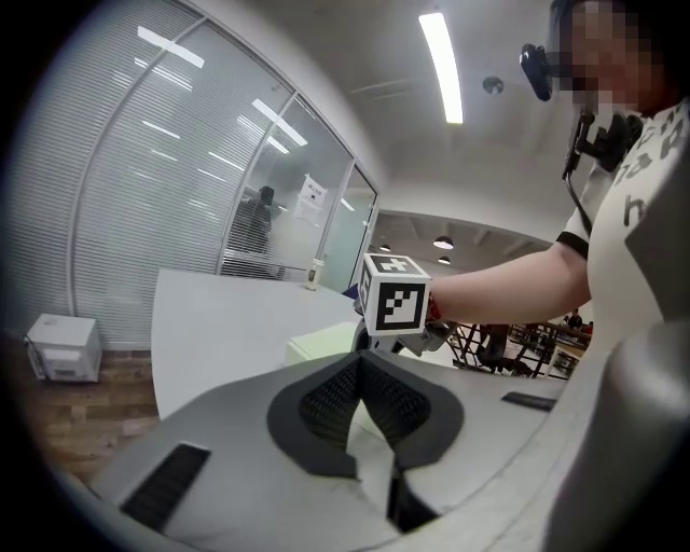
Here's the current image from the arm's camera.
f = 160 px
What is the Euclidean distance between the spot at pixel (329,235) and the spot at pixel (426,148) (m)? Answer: They're about 2.631 metres apart.
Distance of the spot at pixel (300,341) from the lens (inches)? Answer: Depth: 11.7 inches.
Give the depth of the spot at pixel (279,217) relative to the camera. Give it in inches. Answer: It's 53.7 inches away.
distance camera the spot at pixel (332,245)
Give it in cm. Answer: Around 214.6 centimetres.
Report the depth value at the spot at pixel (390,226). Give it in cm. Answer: Somewhere near 596.2 centimetres.
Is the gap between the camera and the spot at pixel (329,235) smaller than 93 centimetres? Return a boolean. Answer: False
